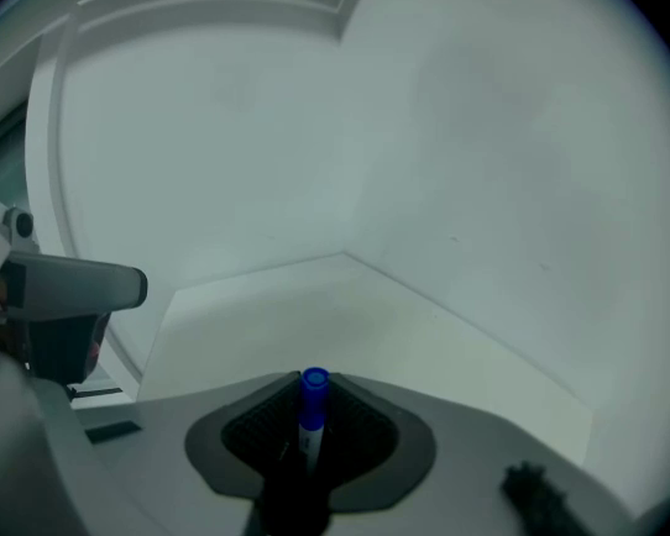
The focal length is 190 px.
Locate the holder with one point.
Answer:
(288, 515)

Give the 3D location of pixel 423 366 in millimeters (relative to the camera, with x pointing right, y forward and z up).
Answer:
(143, 262, -153)

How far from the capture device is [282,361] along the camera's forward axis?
26.9 cm

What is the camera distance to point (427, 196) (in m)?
0.391

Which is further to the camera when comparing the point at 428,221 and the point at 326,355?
the point at 428,221

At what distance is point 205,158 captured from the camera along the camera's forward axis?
1.347 feet

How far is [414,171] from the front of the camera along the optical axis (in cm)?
40.0

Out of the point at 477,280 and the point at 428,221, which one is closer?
the point at 477,280

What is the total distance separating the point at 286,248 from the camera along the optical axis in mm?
629

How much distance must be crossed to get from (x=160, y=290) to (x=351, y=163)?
75.5 centimetres

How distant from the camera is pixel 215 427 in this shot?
42 millimetres

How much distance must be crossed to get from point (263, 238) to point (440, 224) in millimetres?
500

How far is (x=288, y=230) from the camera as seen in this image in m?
0.610

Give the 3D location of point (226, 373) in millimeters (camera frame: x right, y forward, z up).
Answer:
(-166, 236, -165)

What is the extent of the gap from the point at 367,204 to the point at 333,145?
0.245m

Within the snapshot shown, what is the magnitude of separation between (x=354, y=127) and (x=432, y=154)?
305 millimetres

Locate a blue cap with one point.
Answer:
(310, 408)

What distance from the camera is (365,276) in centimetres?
54.9

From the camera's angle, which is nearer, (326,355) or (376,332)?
(326,355)
